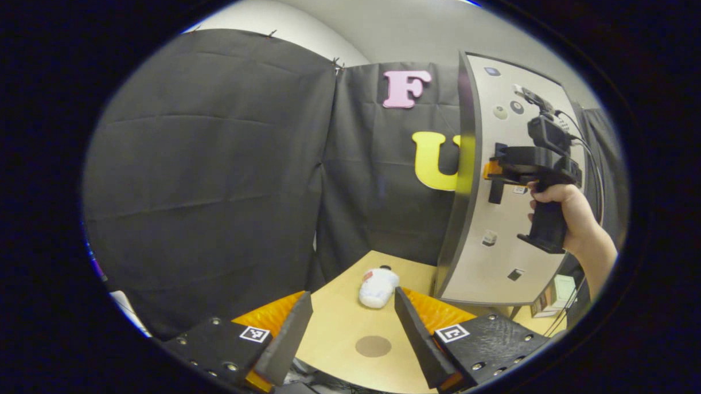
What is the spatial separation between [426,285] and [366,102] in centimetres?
120.6

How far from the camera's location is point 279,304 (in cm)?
11.3

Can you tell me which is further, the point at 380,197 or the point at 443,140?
the point at 380,197

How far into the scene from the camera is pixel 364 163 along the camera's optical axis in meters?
1.051

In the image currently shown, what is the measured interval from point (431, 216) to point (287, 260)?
879 mm

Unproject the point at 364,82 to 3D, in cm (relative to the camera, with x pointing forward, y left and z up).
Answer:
(100.5, -9.1, 87.8)

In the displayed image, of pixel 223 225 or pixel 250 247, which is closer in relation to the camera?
pixel 223 225

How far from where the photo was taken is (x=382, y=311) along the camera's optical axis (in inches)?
21.27

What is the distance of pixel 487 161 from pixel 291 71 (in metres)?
1.081

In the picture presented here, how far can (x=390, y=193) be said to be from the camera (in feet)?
3.280

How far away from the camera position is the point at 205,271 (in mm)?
596

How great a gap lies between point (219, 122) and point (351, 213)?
3.056 ft

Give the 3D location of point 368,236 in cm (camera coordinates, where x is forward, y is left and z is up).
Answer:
(109.0, -11.0, -27.4)

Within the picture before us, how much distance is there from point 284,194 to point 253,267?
0.492 meters

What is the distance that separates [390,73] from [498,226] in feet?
3.816

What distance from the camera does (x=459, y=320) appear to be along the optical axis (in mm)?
78

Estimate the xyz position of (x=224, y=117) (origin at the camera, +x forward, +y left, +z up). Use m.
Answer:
(0.596, 0.556, 0.402)

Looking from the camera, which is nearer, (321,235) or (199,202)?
(199,202)

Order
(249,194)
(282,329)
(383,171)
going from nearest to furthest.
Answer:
1. (282,329)
2. (249,194)
3. (383,171)

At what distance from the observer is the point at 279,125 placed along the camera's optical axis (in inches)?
33.06

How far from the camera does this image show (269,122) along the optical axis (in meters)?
0.790

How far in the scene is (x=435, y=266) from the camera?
854 mm

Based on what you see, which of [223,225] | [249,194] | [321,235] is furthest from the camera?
[321,235]
